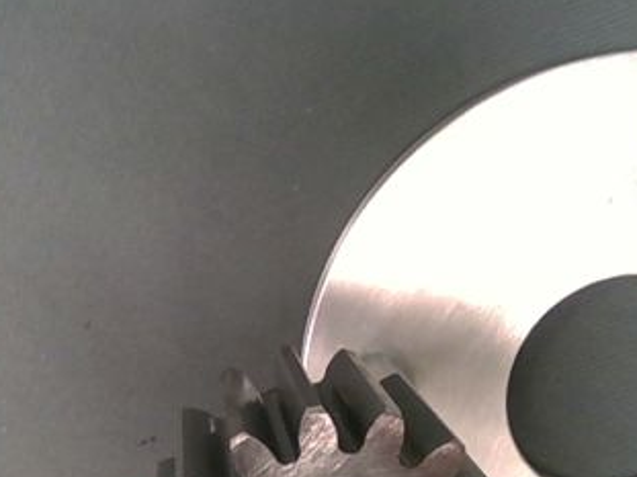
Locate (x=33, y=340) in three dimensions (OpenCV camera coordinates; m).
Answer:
(-0.059, 0.021, 0.160)

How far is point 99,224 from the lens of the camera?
0.517 feet

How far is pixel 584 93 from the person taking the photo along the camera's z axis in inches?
6.14

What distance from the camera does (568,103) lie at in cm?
15.6

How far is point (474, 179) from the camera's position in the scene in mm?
155

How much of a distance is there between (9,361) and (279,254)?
6.1 centimetres

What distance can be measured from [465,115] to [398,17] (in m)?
0.023

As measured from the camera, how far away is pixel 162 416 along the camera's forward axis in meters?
0.165

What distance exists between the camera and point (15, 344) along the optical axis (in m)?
0.160

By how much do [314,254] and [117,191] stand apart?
0.135 feet

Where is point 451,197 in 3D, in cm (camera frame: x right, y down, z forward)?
(2.5, -0.7, 15.5)

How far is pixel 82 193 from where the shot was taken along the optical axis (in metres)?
0.156

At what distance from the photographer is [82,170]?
15.5cm

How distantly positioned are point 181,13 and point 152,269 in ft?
0.161

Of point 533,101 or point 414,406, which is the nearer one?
point 414,406

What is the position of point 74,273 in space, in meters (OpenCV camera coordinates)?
(-0.049, 0.007, 0.159)

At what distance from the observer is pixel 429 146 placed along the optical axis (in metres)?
0.154

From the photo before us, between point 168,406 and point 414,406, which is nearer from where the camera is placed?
point 414,406

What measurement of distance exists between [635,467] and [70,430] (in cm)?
12.3

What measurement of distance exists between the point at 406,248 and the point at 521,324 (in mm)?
28

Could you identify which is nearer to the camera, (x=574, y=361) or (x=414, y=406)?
(x=414, y=406)
